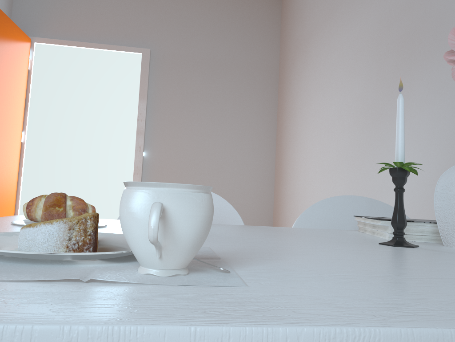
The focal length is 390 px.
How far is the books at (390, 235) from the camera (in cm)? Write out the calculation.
Edges: (359, 231), (441, 238)
Real span ≈ 18.8 cm
Span in the image = √((441 - 359)² + (238 - 231)²) = 82 px
Depth = focal length · real span / span in the image = 390 · 18.8 / 82 = 89.4 cm
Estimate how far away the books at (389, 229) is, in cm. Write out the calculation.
Edges: (358, 226), (438, 230)
Real span ≈ 18.4 cm
Span in the image = √((438 - 358)² + (230 - 226)²) = 80 px
Depth = focal length · real span / span in the image = 390 · 18.4 / 80 = 89.7 cm
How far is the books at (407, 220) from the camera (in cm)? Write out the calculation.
Edges: (355, 217), (436, 222)
Real span ≈ 18.7 cm
Span in the image = √((436 - 355)² + (222 - 217)²) = 81 px
Depth = focal length · real span / span in the image = 390 · 18.7 / 81 = 90.0 cm
